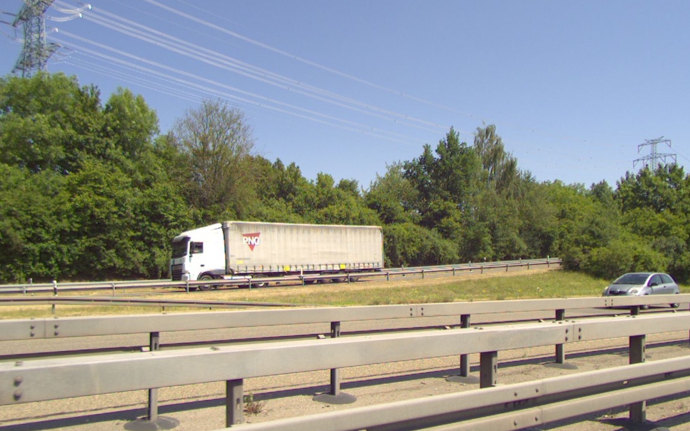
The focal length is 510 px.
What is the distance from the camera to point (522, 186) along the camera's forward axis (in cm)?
7017

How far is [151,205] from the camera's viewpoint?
38.5 meters

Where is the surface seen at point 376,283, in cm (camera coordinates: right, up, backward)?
(212, -447, -3460)

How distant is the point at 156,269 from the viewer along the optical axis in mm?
36463

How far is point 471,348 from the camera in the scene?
142 inches

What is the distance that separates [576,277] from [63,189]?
40642 millimetres

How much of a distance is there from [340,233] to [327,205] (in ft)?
38.6

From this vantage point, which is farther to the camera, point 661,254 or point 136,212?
point 661,254

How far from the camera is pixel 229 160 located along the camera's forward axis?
43.3 m

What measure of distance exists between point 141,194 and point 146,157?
2970 mm

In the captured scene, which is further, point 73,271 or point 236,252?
point 73,271

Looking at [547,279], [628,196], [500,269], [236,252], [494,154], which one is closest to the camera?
[236,252]

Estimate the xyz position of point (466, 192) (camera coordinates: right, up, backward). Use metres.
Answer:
(15.53, 2.78, -66.72)

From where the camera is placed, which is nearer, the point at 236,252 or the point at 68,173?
the point at 236,252

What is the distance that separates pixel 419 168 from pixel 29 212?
4468cm

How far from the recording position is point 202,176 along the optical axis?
42737mm

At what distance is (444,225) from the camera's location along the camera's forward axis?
199ft

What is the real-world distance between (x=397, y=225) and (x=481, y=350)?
5124 cm

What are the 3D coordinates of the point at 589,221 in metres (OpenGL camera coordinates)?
(23.73, -0.60, -50.82)

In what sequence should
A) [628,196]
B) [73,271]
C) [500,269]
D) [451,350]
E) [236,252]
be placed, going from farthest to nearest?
[628,196] → [500,269] → [73,271] → [236,252] → [451,350]

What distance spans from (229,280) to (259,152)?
52.1ft

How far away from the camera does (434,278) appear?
3980cm

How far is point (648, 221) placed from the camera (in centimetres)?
5365
